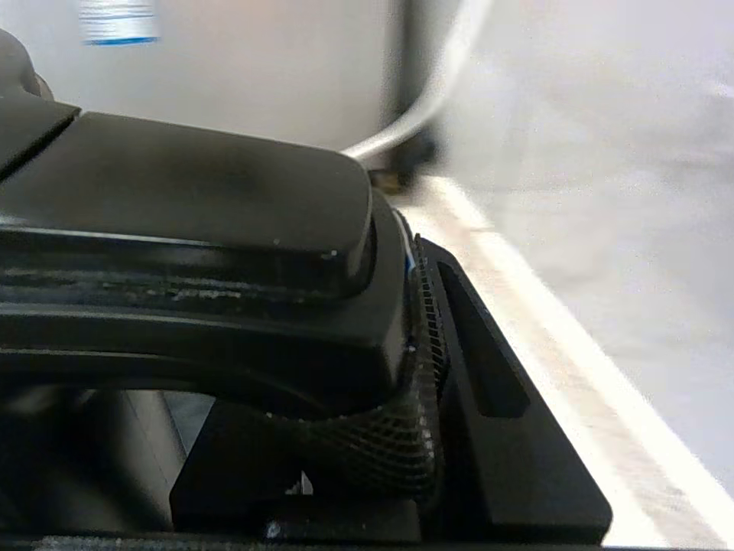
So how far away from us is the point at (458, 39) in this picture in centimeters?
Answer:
44.7 cm.
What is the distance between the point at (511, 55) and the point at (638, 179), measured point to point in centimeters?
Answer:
14.8 cm.
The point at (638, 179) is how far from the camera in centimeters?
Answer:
28.6 cm.
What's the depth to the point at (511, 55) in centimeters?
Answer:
37.5 cm.
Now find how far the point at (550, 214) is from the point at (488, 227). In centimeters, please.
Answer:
8.2 cm.
